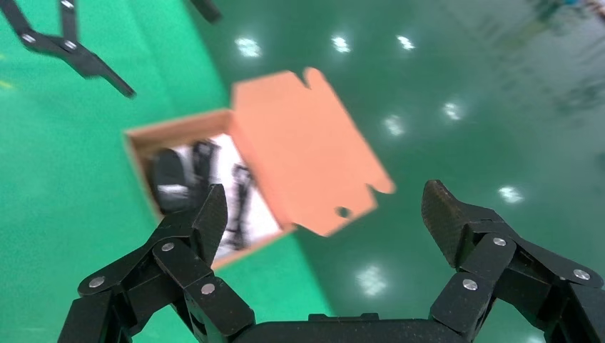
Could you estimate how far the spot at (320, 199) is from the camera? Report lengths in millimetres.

560 millimetres.

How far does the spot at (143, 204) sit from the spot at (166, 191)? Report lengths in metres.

0.040 metres.

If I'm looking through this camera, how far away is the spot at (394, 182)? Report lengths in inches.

26.8 inches.

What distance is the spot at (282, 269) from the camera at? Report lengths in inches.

20.8 inches.

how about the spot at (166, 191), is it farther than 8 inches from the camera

Yes.

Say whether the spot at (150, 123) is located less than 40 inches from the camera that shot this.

Yes.

